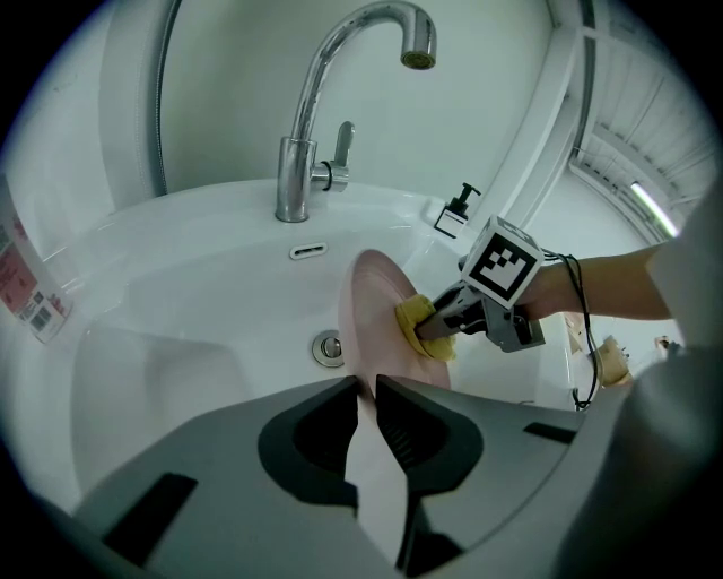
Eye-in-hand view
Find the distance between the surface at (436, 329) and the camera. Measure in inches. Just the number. 8.6
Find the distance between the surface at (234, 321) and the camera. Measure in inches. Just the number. 7.7
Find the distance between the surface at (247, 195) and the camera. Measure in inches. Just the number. 7.6
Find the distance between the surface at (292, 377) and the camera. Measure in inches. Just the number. 8.4
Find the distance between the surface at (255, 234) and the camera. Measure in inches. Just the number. 7.1
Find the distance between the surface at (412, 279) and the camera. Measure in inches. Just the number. 16.2
